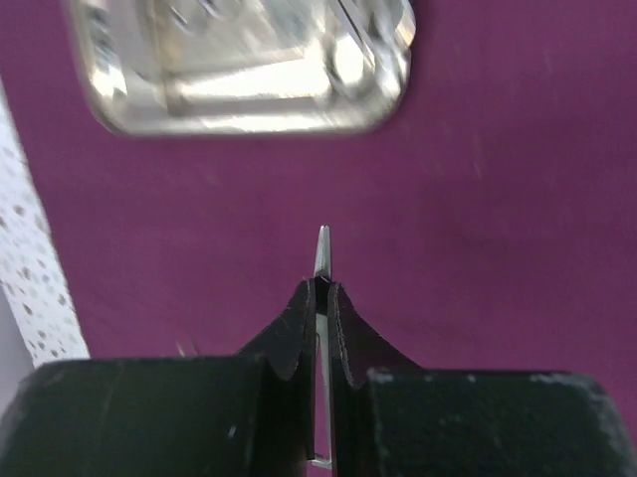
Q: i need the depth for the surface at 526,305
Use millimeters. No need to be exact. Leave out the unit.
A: 198
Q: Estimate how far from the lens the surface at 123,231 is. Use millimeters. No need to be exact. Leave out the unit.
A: 349
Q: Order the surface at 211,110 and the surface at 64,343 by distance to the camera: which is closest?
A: surface at 211,110
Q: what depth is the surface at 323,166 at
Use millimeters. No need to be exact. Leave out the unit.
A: 228
